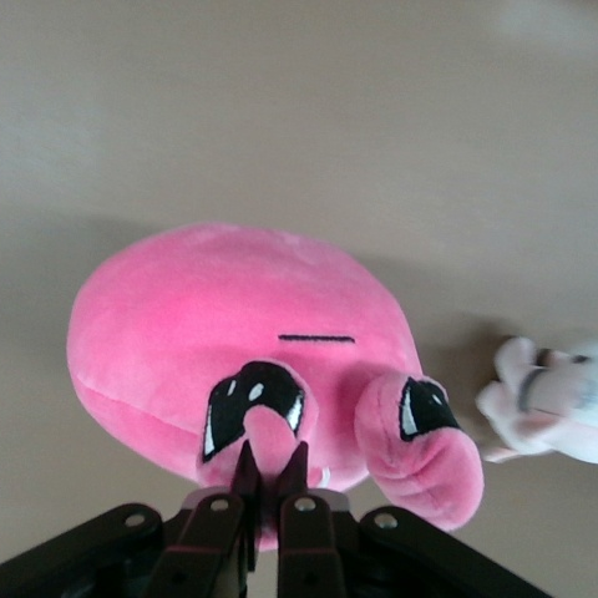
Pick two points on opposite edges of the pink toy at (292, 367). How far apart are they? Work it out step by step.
Real span ≈ 15.8 cm
Endpoints: (70, 327), (444, 395)
Span in the image = √((444 − 70)² + (395 − 327)²) = 380 px
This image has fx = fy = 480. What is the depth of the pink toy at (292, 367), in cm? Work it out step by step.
Depth = focal length × real span ÷ span in the image = 480 × 15.8 ÷ 380 = 20.0 cm
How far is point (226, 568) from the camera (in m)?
0.097
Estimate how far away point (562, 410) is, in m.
0.397
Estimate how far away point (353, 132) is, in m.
0.473
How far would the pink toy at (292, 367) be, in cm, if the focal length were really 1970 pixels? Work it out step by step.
Depth = focal length × real span ÷ span in the image = 1970 × 15.8 ÷ 380 = 81.9 cm
